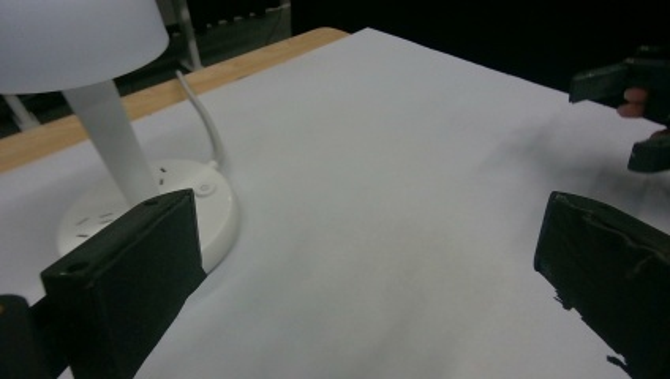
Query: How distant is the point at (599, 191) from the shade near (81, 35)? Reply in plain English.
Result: Straight-line distance, the shade near (81, 35) to the point at (599, 191): 401 millimeters.
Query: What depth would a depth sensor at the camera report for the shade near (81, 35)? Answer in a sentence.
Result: The scene depth at the shade near (81, 35) is 134 millimeters.
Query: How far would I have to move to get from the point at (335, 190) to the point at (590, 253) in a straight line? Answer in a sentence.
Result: The Euclidean distance from the point at (335, 190) to the point at (590, 253) measures 246 millimeters.
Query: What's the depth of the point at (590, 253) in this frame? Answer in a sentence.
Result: From where the picture was taken, the point at (590, 253) is about 68 millimeters away.
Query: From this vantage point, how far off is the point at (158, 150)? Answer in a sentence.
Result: Relative to the camera, the point at (158, 150) sits at a depth of 337 millimeters.
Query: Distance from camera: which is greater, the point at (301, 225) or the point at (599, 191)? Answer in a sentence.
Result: Of the point at (301, 225) and the point at (599, 191), the one with the larger depth is the point at (599, 191).
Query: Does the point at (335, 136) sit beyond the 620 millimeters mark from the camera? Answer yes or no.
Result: No.
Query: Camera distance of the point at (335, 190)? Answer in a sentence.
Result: From where the picture was taken, the point at (335, 190) is about 308 millimeters away.
